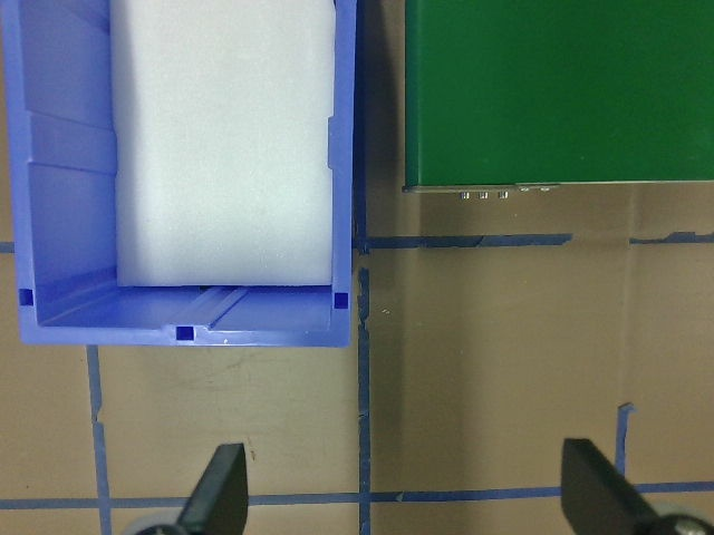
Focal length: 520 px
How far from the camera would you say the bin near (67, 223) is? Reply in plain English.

The picture puts the bin near (67, 223) at a depth of 34.8 centimetres.

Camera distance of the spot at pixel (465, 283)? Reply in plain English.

The estimated depth of the spot at pixel (465, 283) from the camera is 46.5 centimetres.

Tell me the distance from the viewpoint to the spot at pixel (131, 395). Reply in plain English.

The estimated depth of the spot at pixel (131, 395) from the camera is 47.5 centimetres.

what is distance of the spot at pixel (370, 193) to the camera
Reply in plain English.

From the lens, the spot at pixel (370, 193) is about 45.2 centimetres away.

